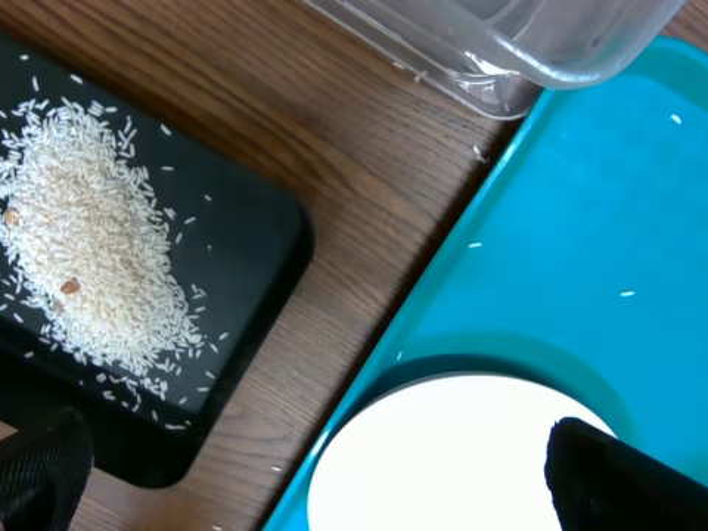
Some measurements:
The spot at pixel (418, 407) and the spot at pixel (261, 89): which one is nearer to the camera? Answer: The spot at pixel (261, 89) is closest.
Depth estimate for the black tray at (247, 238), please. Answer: The depth is 25.7 cm.
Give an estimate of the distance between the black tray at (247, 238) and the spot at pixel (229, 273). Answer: Best guess: 2.3 cm.
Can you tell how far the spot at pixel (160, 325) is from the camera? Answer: 27.1 cm or so.
